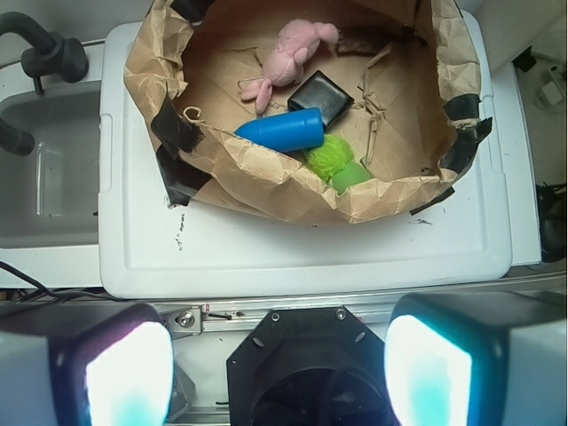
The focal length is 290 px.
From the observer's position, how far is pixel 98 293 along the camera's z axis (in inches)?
12.62

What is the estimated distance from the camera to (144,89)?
0.693 feet

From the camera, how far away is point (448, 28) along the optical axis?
207 millimetres

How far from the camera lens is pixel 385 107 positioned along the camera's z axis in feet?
1.023

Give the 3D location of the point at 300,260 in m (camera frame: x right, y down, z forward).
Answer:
(0.032, 0.044, 0.302)

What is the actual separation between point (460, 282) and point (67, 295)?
0.431 metres

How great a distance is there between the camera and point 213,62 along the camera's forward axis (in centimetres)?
32.2

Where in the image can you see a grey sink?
[44,169]

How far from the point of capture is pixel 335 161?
0.281 metres

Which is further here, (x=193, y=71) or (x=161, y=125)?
(x=193, y=71)

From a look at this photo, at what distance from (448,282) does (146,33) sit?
0.363m

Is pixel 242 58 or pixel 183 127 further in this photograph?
pixel 242 58

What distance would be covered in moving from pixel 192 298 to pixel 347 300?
0.162 m

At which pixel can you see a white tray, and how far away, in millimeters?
[293, 248], 303 millimeters

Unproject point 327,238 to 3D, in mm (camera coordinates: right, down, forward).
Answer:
(60, 22, 304)

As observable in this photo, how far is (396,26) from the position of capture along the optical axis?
31.2cm

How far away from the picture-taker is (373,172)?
12.09 inches

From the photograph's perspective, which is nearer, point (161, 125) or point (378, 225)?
point (161, 125)

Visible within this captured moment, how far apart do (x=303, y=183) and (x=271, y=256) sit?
12.8 cm

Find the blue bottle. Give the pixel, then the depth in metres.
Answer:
(283, 130), 0.273 metres
